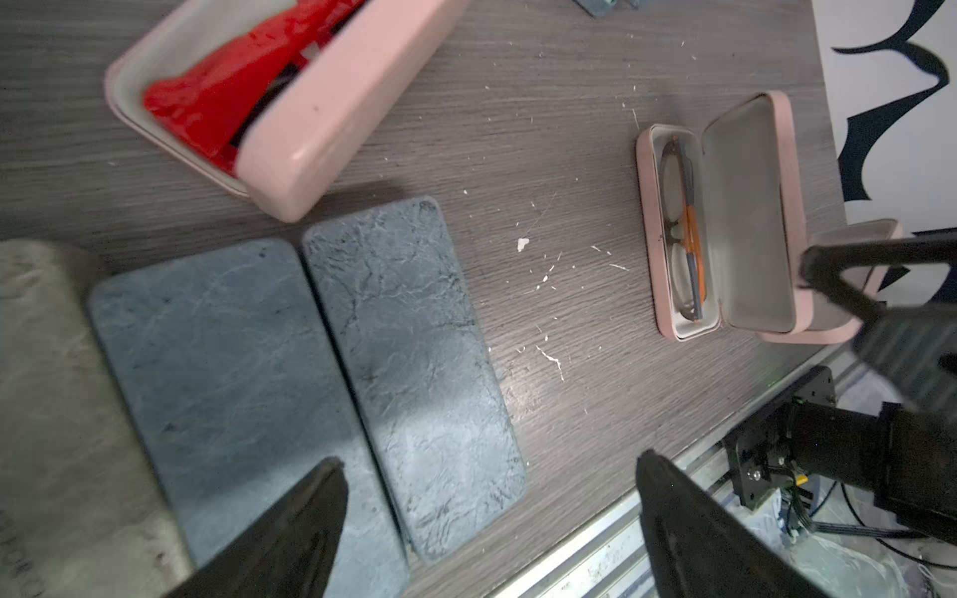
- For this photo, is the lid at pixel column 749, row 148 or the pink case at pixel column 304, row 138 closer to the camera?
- The pink case
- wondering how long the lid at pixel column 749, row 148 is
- 16.3cm
